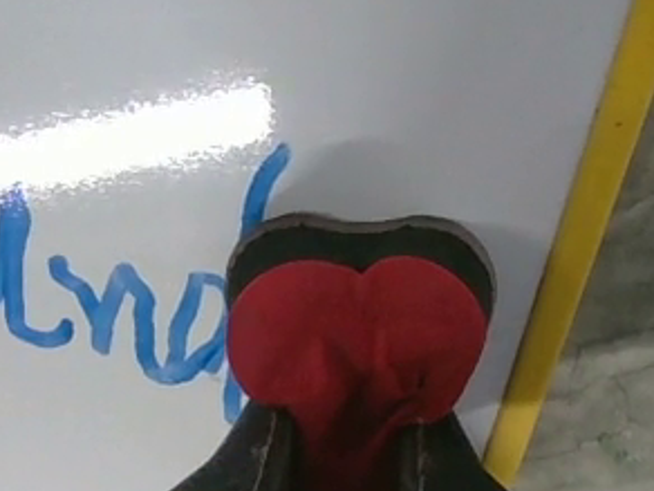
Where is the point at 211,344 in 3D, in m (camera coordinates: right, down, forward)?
(-0.018, 0.015, 0.152)

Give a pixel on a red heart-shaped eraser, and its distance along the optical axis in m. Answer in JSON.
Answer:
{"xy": [359, 326], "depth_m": 0.128}

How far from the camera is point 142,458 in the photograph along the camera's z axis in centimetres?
16.7

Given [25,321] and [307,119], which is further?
[25,321]

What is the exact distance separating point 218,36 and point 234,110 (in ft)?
0.033

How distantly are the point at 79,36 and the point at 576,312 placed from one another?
8.0 centimetres

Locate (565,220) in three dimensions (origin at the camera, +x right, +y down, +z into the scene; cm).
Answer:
(3.3, -0.3, 13.3)

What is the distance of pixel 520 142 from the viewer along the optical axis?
12.7 cm

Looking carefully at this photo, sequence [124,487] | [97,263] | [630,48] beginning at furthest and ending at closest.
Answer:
1. [124,487]
2. [97,263]
3. [630,48]

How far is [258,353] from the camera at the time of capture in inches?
5.11

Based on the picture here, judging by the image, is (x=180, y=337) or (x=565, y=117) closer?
(x=565, y=117)

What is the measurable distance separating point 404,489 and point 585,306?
53 millimetres

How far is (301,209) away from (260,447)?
3.7 centimetres

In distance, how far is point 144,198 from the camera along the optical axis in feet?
0.454

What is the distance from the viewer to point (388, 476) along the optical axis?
130 millimetres

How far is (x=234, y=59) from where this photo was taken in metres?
0.126

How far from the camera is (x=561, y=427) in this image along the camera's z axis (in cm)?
15.8

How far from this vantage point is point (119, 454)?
16.7 centimetres
